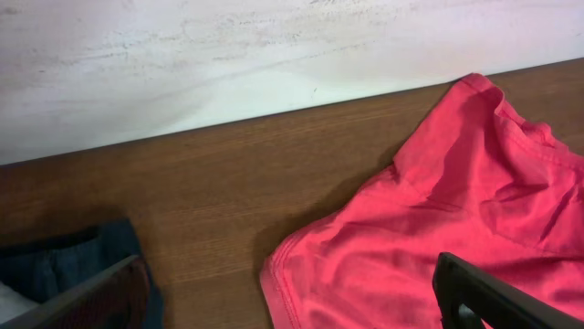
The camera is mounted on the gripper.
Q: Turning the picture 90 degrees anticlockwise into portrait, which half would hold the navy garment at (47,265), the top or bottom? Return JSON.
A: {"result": "bottom"}
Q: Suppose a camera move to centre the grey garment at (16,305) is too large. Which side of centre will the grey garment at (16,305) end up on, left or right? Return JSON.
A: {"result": "right"}
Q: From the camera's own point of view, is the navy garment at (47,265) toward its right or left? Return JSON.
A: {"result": "left"}
